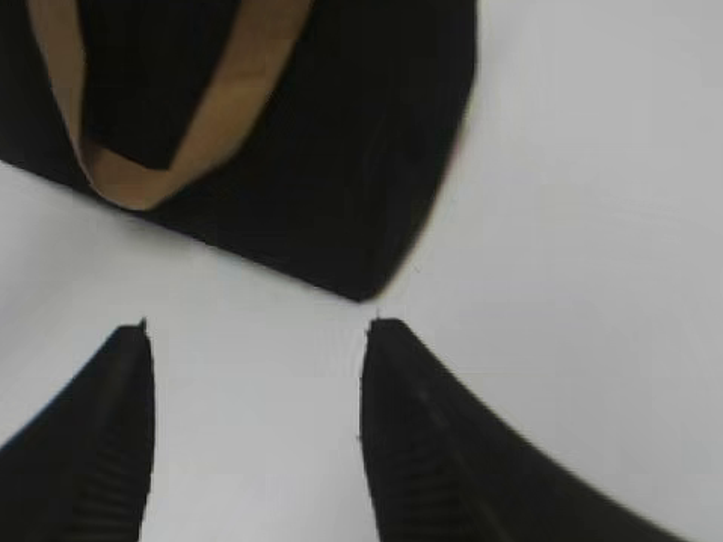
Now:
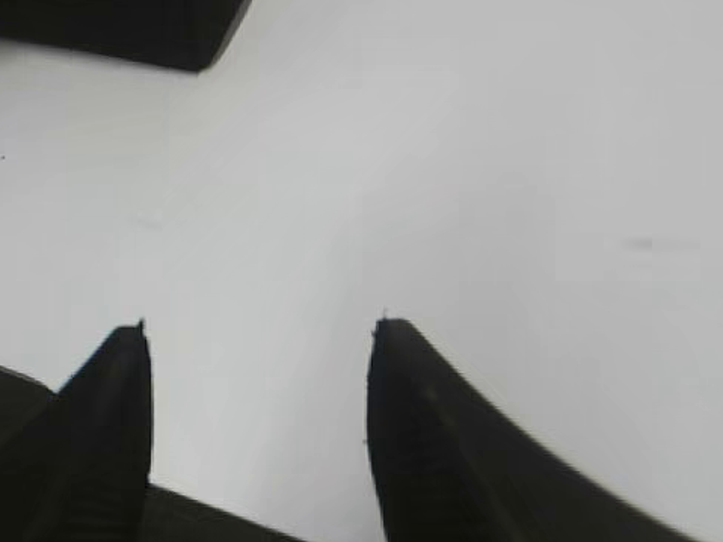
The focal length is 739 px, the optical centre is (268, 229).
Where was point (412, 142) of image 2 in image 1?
hidden
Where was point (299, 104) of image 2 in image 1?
hidden
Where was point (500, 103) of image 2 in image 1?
[677, 467]
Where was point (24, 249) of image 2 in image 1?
hidden
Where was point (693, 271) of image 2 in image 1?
out of view
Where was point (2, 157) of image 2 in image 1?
hidden
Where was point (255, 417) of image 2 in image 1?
out of view
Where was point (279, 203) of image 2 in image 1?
hidden
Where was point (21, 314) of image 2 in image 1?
out of view
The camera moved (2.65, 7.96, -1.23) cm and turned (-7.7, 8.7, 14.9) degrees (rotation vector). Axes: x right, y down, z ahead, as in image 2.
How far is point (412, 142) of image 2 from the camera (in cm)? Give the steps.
Match in image 1: hidden, so can't triangulate
Depth by eye: about 36.8 cm
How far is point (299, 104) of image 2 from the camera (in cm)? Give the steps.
Match in image 1: hidden, so can't triangulate
Depth by eye: about 38.0 cm
